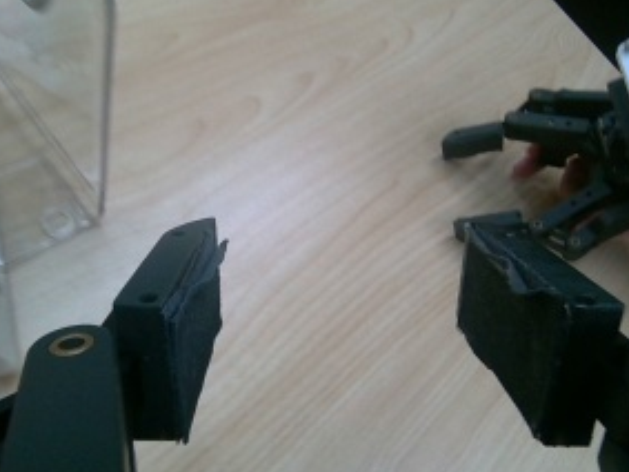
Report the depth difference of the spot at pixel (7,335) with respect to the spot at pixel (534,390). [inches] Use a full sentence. Compared with the spot at pixel (534,390), the spot at pixel (7,335) is farther from the lens by 4.3 inches.
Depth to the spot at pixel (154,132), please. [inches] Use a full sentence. The spot at pixel (154,132) lies at roughly 10.6 inches from the camera.
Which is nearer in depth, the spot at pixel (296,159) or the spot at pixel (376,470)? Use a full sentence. Weighing the spot at pixel (296,159) against the spot at pixel (376,470) for camera distance, the nearer is the spot at pixel (376,470).
